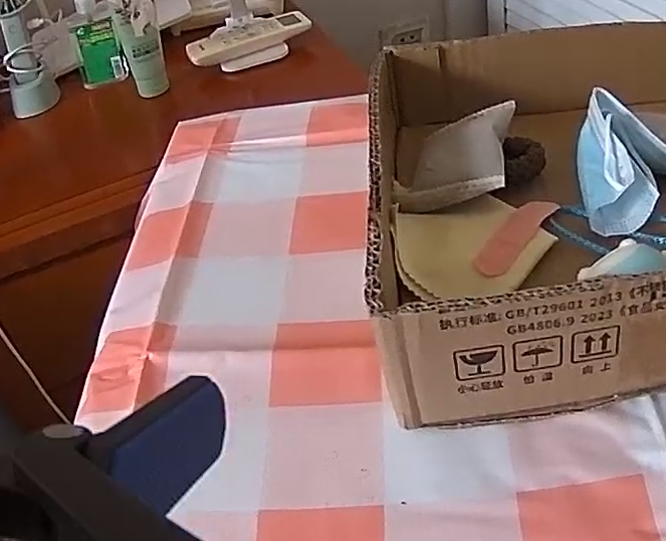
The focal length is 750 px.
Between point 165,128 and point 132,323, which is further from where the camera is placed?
point 165,128

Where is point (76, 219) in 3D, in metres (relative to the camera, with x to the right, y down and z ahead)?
(-0.222, -0.039, 0.620)

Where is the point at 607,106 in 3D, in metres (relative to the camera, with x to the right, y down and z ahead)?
(0.149, -0.090, 0.385)

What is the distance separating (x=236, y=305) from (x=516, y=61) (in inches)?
9.21

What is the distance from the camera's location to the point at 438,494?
0.300 metres

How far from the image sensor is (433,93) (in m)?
0.473

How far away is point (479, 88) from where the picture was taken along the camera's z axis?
47.1 centimetres

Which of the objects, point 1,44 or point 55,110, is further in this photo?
point 1,44

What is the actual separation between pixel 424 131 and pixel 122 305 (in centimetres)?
22.2

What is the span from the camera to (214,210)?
472 mm

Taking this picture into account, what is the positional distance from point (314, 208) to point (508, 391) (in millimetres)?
198

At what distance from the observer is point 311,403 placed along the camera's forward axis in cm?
34.8

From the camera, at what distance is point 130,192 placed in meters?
0.626

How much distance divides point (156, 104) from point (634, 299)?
563 mm

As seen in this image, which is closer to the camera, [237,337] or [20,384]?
[237,337]

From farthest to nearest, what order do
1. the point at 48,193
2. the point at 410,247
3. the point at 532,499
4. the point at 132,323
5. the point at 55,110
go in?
the point at 55,110 → the point at 48,193 → the point at 132,323 → the point at 410,247 → the point at 532,499

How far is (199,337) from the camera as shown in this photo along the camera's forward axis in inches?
15.32

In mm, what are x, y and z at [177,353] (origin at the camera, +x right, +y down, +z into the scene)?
(-81, 43, 381)

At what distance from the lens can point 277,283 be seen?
414 millimetres

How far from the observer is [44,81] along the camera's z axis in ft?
2.459

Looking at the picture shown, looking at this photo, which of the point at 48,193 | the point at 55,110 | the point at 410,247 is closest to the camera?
the point at 410,247

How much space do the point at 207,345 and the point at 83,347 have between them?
0.368 m

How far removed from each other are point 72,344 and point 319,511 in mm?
463
